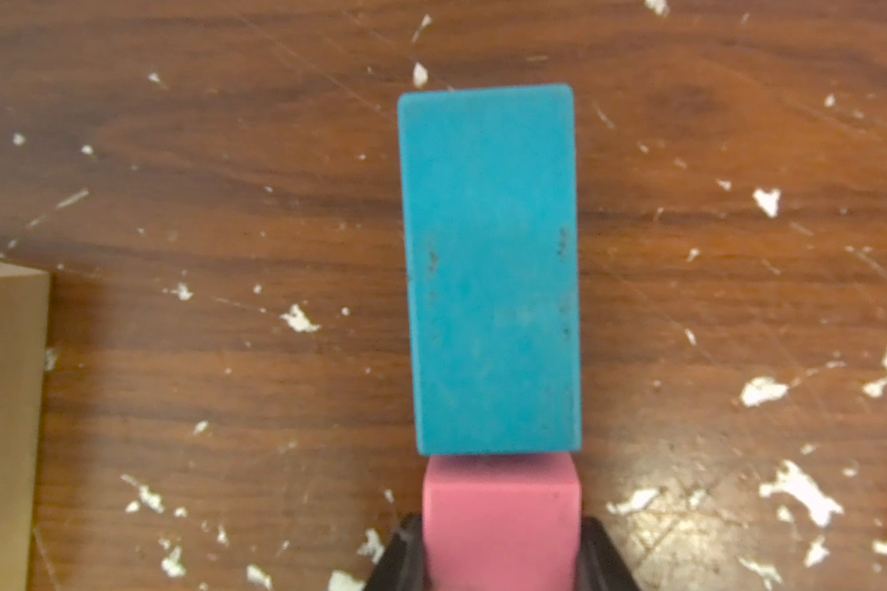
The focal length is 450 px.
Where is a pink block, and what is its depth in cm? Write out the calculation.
Location: (500, 505)
Endpoints: (425, 545), (578, 545)
Size in the image = 578 - 425 = 153 px
Real size ≈ 2.6 cm
Depth = focal length × real size / size in the image = 450 × 2.6 / 153 = 7.6 cm
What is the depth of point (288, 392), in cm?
9.2
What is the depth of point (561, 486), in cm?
7.7
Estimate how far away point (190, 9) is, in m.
0.09
